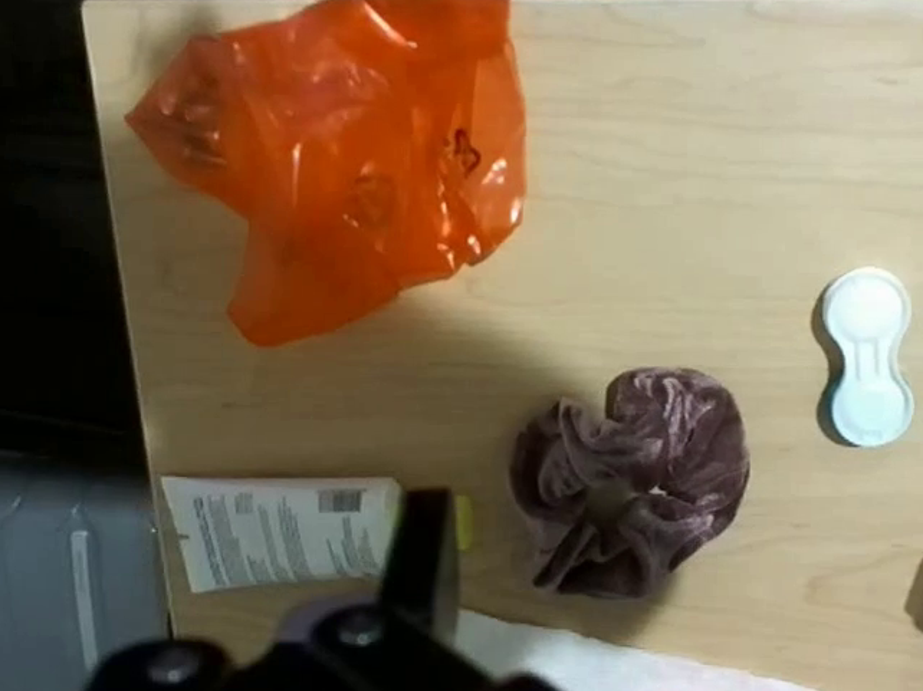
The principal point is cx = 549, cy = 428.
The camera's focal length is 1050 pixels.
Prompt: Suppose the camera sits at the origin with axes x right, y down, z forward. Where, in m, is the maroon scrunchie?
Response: (0.029, 0.020, 0.380)

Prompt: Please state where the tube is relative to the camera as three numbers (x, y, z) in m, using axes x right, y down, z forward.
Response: (-0.104, 0.042, 0.418)

